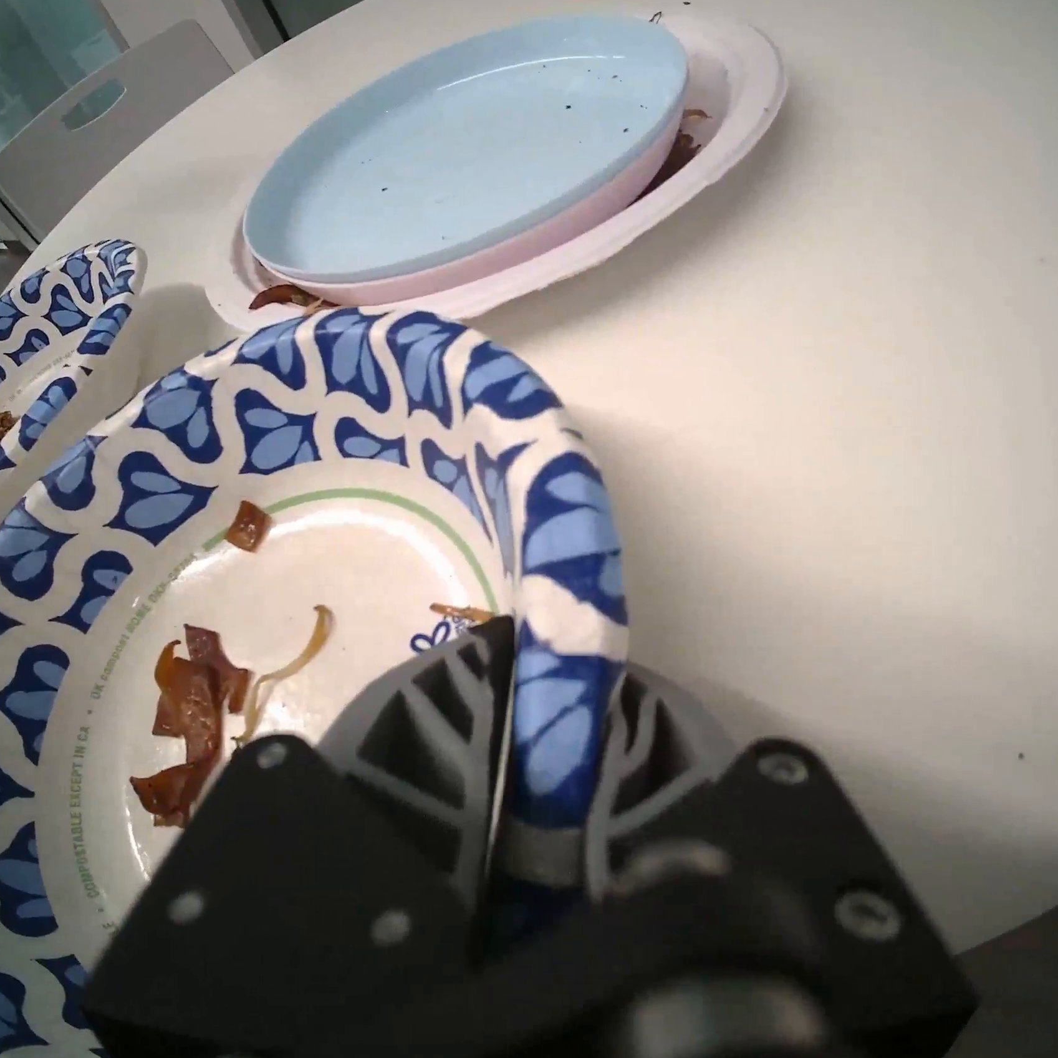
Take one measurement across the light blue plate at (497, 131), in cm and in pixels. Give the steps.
Physical span: about 18.2 cm
Opposite edges: (250, 249), (681, 46)
Span in pixels = sqrt((681 - 250)^2 + (249 - 46)^2) = 476 px
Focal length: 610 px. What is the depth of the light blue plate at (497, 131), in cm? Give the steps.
Depth = focal length * physical span / span in pixels = 610 * 18.2 / 476 = 23.3 cm
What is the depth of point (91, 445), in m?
0.152
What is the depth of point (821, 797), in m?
0.069
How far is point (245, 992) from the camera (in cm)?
4.2
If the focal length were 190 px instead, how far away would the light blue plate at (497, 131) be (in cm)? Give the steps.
Depth = focal length * physical span / span in pixels = 190 * 18.2 / 476 = 7.3 cm
